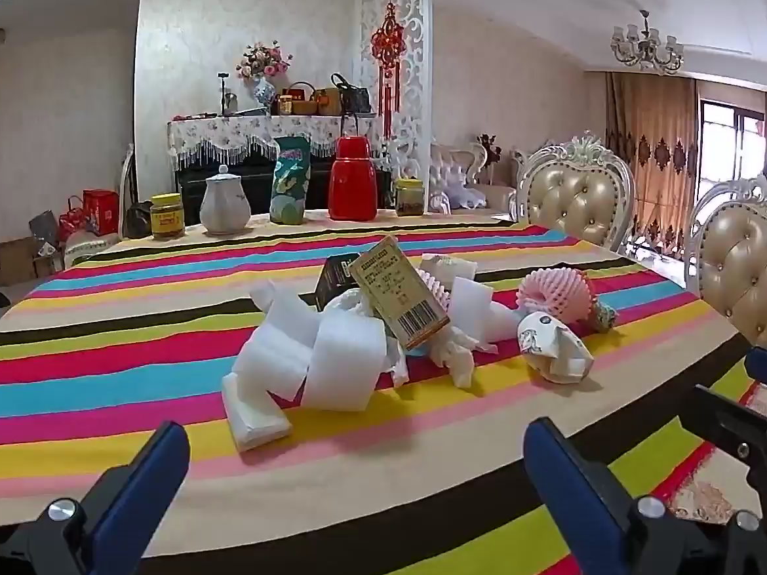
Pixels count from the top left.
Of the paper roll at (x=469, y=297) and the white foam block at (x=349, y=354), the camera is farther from the paper roll.
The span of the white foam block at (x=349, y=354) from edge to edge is 5.2 cm.
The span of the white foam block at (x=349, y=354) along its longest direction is 7.6 cm.
